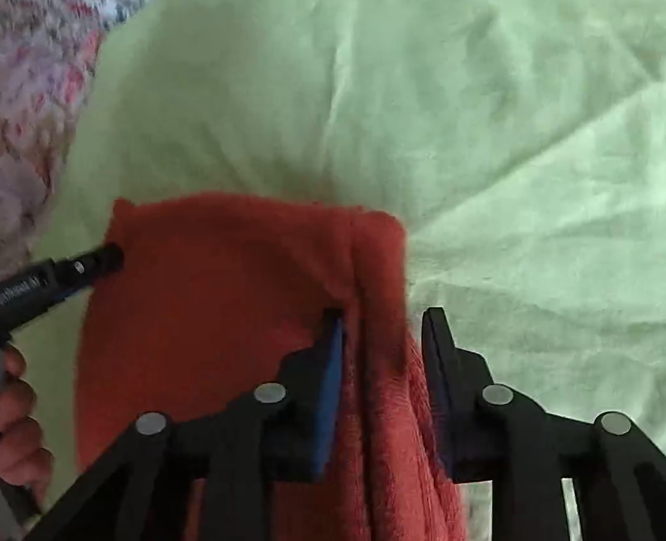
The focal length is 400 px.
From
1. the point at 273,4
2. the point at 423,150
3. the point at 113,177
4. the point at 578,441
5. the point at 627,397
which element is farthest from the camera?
the point at 113,177

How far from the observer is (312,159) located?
0.543 feet

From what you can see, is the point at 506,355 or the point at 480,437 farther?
the point at 506,355

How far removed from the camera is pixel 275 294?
0.474 feet

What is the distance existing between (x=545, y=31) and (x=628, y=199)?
2.70 inches

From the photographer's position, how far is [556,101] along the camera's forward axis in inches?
4.25

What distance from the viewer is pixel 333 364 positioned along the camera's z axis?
0.325 feet

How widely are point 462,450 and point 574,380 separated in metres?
0.063

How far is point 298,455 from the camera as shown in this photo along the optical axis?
7.3 centimetres

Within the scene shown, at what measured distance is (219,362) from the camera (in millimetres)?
157

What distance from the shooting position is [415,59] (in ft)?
0.450

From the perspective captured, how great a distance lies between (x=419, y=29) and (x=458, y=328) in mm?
118

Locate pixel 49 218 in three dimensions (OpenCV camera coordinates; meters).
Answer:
(-0.364, -0.050, 0.404)

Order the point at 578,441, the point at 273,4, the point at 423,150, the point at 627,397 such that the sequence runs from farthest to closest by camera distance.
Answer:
1. the point at 273,4
2. the point at 423,150
3. the point at 627,397
4. the point at 578,441

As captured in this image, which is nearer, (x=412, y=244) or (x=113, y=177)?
(x=412, y=244)

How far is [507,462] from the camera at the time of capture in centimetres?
6.2

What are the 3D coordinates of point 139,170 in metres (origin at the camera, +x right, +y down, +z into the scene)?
(-0.143, -0.068, 0.258)

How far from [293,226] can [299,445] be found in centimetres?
8.1

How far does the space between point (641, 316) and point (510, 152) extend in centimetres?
7.1

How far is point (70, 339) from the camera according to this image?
0.297 m

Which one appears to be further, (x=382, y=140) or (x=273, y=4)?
(x=273, y=4)

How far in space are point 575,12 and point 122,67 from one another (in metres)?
0.373

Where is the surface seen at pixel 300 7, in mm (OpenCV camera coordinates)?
(-21, -136, 173)
